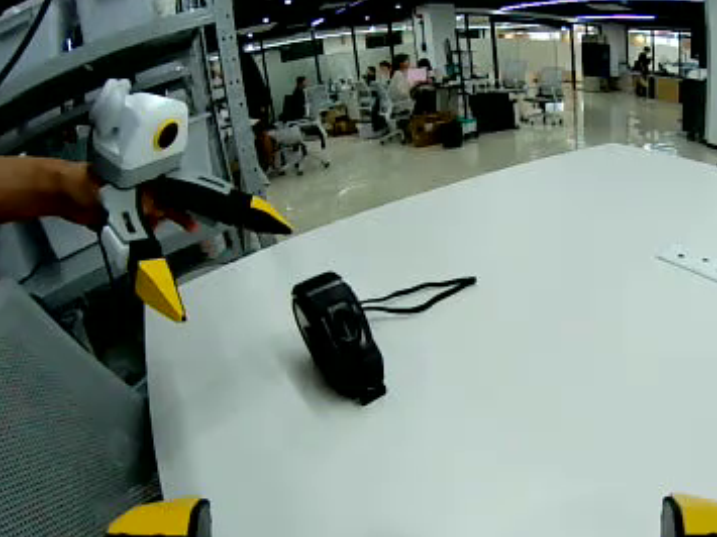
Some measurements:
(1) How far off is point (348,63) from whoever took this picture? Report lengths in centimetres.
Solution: It's about 634.1cm away.
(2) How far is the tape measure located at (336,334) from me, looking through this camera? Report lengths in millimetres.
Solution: Roughly 321mm from the viewpoint.
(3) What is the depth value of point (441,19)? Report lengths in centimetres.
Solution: 587.7cm.
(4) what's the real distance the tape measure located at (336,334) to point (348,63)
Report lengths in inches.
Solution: ~271.4in
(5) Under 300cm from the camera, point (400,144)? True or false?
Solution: False.
